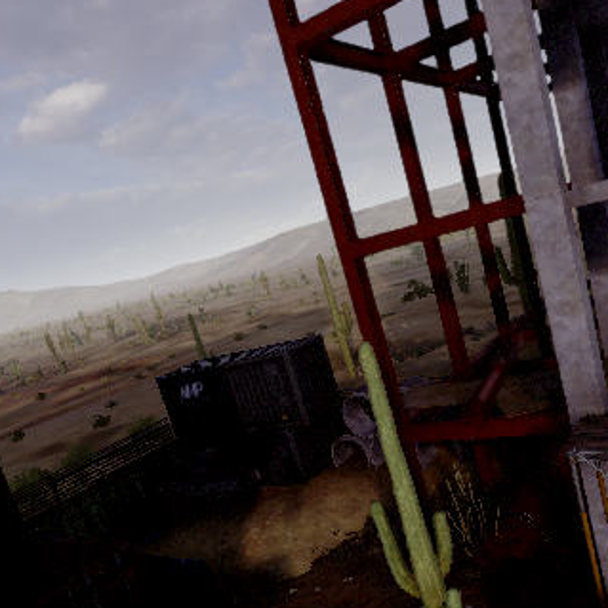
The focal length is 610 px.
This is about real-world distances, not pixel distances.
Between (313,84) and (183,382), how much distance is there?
535 inches

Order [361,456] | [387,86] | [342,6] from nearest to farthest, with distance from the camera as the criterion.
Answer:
[342,6]
[387,86]
[361,456]

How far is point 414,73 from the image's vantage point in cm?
1669

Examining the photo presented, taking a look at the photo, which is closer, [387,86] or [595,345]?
[595,345]

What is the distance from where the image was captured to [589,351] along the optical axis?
9876 millimetres

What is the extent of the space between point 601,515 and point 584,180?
7.15m

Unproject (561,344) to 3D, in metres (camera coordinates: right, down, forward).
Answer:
(4.48, 0.72, 10.13)

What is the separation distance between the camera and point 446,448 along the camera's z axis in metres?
20.3

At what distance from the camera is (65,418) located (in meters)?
71.0

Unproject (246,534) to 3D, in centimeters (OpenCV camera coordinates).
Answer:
(-171, 712, 1823)

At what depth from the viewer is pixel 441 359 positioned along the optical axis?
1368 inches

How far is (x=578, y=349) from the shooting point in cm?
998

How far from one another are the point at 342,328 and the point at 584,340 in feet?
119

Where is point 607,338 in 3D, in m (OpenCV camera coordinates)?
(7.01, 0.82, 13.37)

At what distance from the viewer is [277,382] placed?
20886mm

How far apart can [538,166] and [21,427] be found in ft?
245

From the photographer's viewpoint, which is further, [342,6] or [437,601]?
[342,6]

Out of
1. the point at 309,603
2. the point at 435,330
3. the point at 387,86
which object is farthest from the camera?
the point at 435,330

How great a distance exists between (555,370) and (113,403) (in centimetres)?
6397

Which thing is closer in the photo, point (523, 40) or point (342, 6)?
point (523, 40)

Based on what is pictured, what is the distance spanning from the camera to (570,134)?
13.1 metres

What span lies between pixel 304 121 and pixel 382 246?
2.83m

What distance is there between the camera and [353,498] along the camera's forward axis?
18667 millimetres
